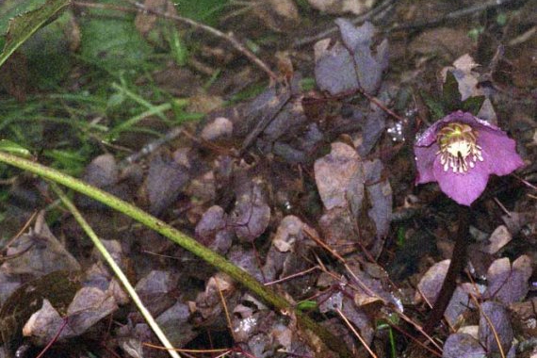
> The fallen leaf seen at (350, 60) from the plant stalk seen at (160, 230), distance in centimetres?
approx 17.3 cm
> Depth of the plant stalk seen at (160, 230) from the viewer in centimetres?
Approximately 65.5 cm.
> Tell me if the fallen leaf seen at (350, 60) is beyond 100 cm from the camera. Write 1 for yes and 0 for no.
0
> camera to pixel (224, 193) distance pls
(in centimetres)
Maybe 74.9 cm.
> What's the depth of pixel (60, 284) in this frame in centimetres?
It's roughly 67.9 cm from the lens.
